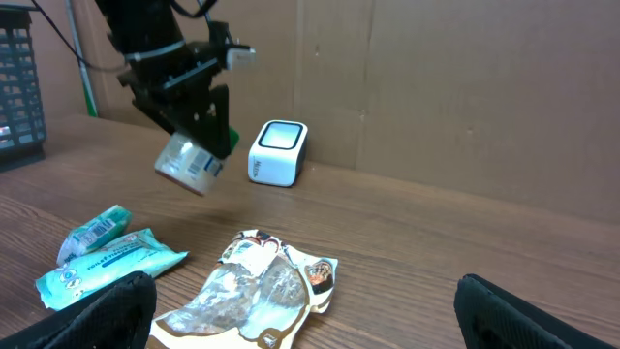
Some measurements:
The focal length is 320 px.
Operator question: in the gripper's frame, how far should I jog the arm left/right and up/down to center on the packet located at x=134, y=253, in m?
Left: 0.192 m, then down: 0.152 m
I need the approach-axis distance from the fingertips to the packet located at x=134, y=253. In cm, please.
Roughly 20.3 cm
